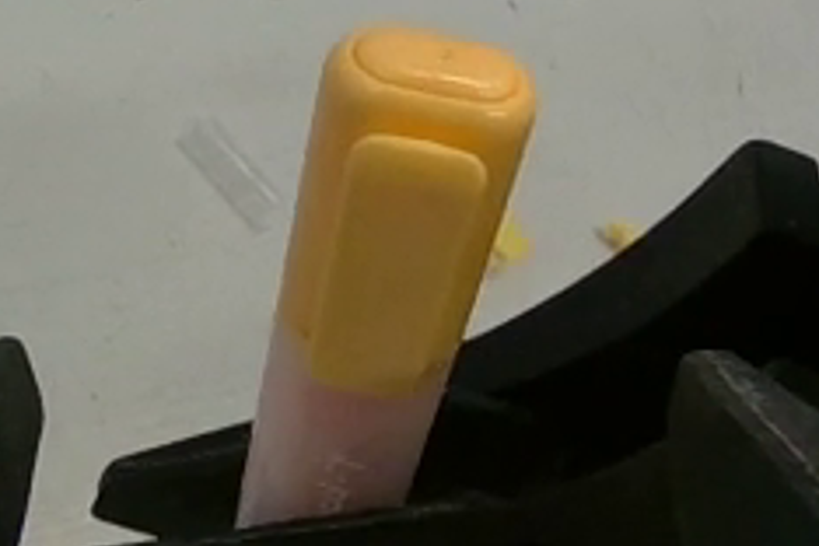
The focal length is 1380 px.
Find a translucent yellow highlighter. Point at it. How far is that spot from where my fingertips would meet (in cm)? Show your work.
Where the fingertips would meet: pixel (347, 378), depth ~ 14.9 cm
Translucent yellow highlighter: pixel (418, 138), depth ~ 14.7 cm
Ahead = object depth - fingertip depth = 14.7 - 14.9 = -0.2 cm
Right of the fingertips ~ 0.8 cm
Down from the fingertips ~ -2.6 cm
Straight-line distance = sqrt(ahead**2 + right**2 + down**2) = sqrt((-0.2)**2 + 0.8**2 + (-2.6)**2) = 2.7 cm
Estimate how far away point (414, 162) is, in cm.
14.7
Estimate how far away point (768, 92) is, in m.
0.648
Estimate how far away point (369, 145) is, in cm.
14.6
